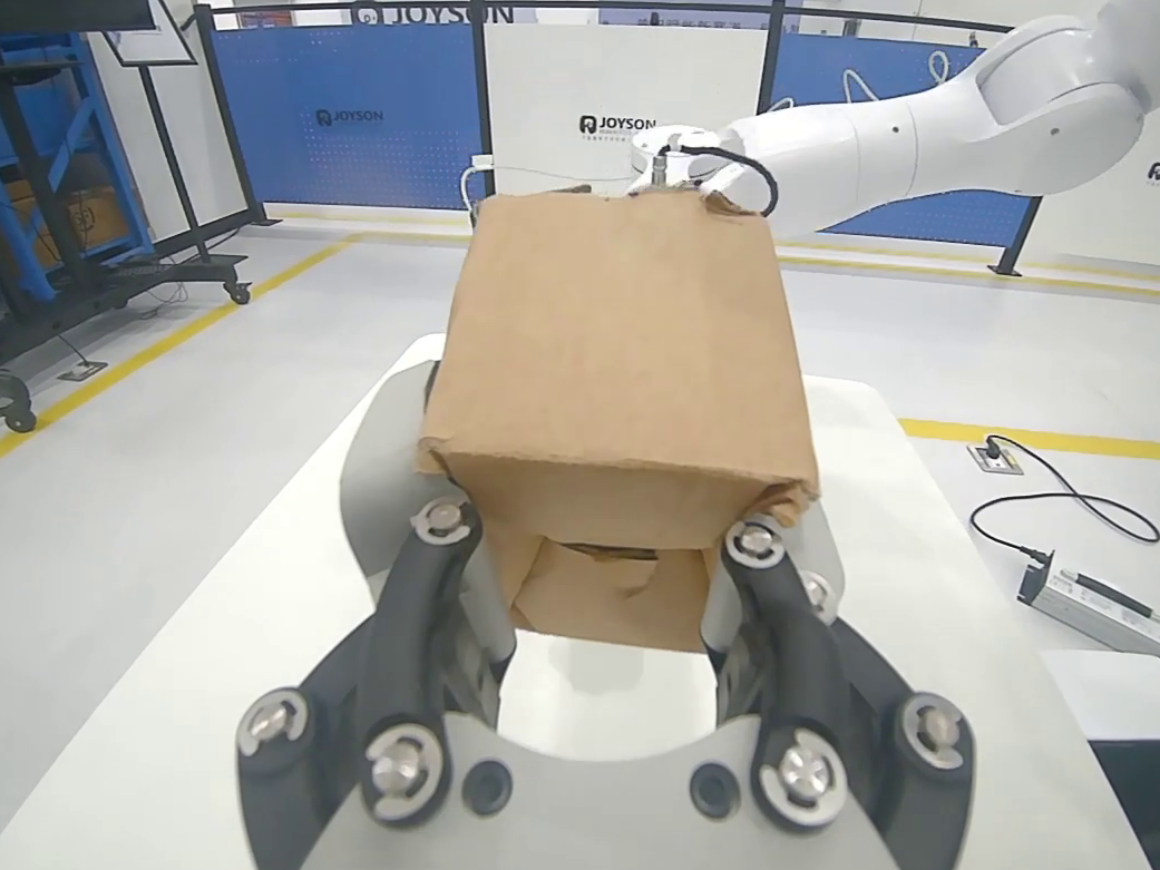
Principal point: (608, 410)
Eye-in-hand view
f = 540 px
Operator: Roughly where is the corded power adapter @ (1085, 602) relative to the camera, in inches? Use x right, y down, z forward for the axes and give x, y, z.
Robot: 38.2, 14.9, 40.2
